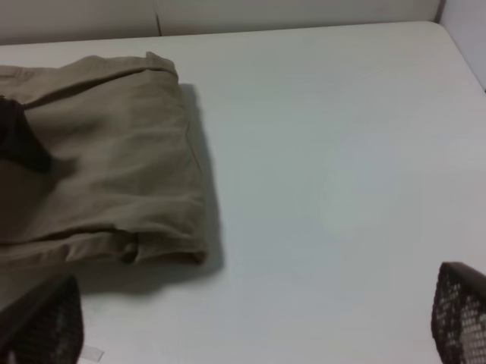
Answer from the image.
the khaki cloth @ column 120, row 195 lateral side vs the fingertips - Left.
the khaki cloth @ column 120, row 195 forward distance from tips along the tool axis - 26.2 centimetres.
